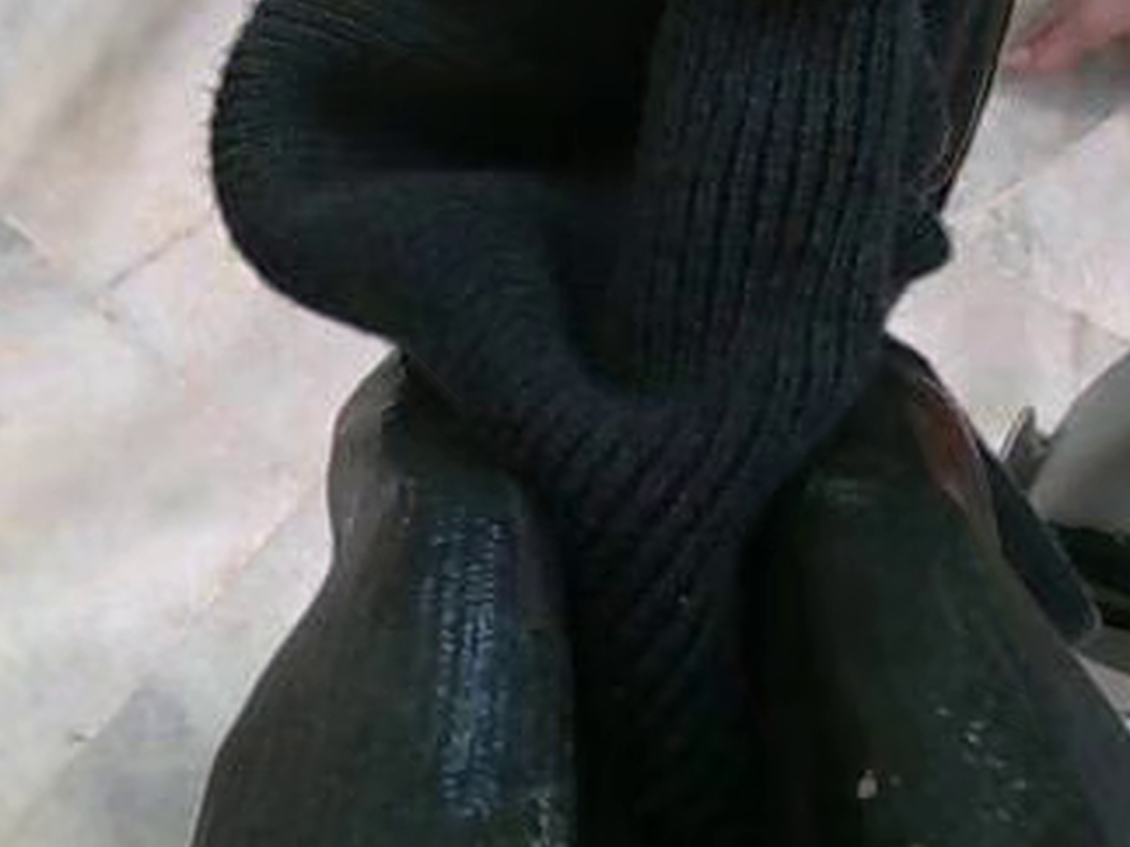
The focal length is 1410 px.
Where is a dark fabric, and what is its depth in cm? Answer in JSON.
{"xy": [704, 78], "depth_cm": 7.0}
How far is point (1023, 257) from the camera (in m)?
0.923
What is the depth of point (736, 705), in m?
0.069
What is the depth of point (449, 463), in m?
0.071
